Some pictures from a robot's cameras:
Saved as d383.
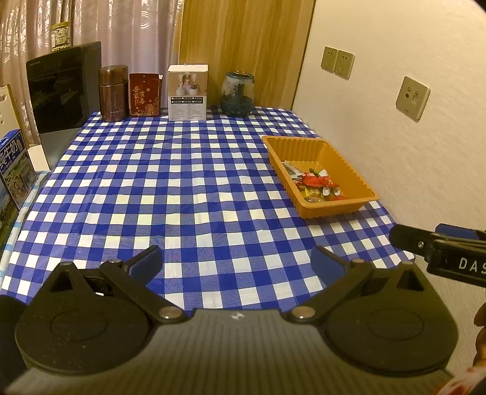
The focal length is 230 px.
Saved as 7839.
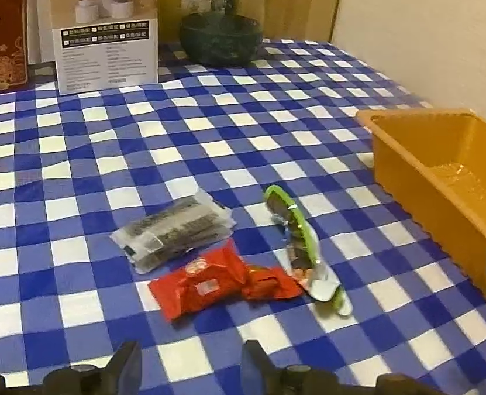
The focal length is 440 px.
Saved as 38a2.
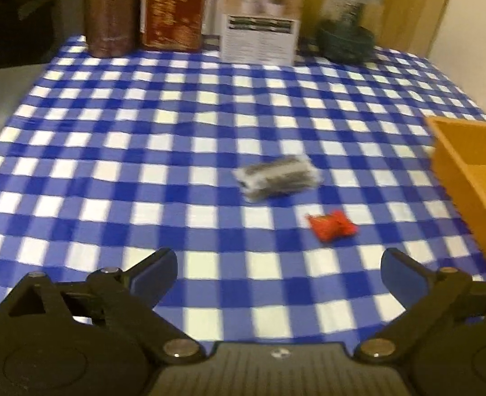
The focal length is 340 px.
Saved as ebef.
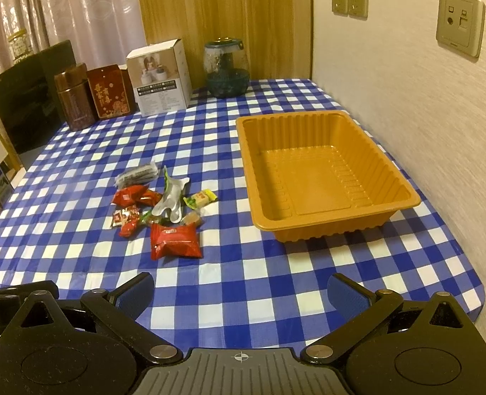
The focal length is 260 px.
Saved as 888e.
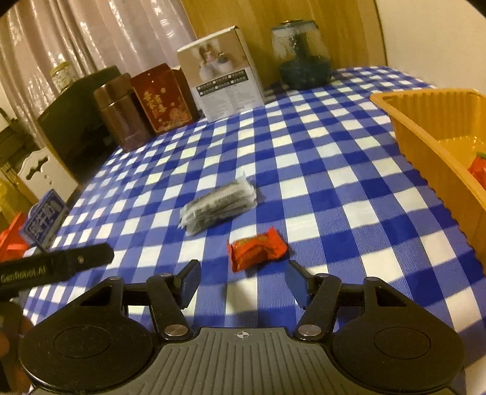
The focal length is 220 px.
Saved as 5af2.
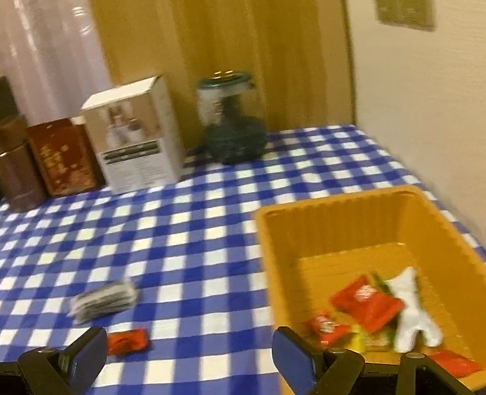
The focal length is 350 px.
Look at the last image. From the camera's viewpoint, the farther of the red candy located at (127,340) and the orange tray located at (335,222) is the orange tray.
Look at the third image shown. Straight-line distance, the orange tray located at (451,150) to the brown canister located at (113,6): 57 centimetres.
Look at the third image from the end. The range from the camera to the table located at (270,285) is 29 centimetres.
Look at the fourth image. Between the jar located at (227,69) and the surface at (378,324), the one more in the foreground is the surface at (378,324).
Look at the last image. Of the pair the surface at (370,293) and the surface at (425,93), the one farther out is the surface at (425,93).
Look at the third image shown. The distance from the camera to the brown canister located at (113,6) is 49 centimetres.
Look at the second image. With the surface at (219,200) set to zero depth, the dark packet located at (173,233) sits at -7 centimetres.
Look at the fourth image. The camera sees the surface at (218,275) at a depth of 31 centimetres.
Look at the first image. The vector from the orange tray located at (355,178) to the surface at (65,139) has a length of 120 centimetres.
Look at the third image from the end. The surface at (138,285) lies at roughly 10 centimetres from the camera.
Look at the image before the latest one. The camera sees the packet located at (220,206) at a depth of 23 centimetres.
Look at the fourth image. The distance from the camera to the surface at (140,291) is 10 centimetres.
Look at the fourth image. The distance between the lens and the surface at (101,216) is 41 centimetres.
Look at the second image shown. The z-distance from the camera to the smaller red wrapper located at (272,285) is 29 centimetres.
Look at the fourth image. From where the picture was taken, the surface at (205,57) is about 66 centimetres away.
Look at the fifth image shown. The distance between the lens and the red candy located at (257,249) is 18 centimetres.
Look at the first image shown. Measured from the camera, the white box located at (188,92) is 70 centimetres away.
